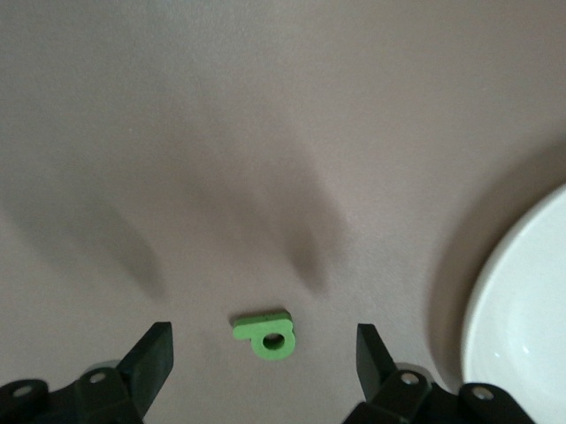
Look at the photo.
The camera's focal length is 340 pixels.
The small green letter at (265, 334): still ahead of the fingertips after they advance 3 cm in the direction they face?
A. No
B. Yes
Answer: A. No
